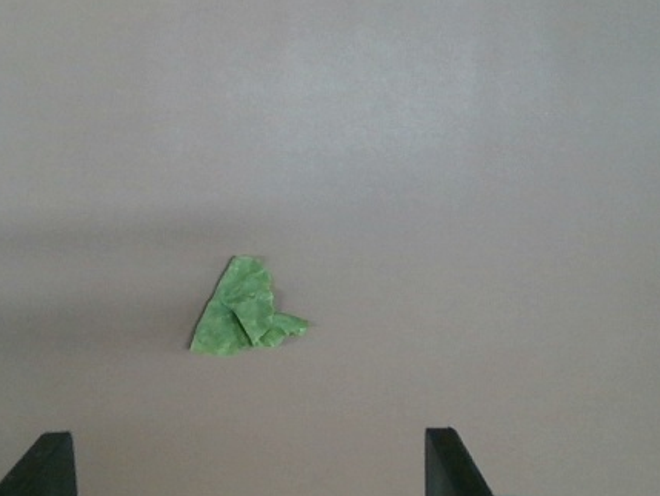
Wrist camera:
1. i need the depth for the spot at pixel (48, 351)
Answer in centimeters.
Around 62 cm.
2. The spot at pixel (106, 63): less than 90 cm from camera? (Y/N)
Y
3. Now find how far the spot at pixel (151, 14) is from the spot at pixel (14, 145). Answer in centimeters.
Straight line: 19 cm.
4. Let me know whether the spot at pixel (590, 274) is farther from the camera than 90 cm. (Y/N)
N
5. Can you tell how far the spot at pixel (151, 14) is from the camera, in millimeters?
566 mm or so.
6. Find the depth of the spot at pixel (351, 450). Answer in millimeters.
The depth is 670 mm.
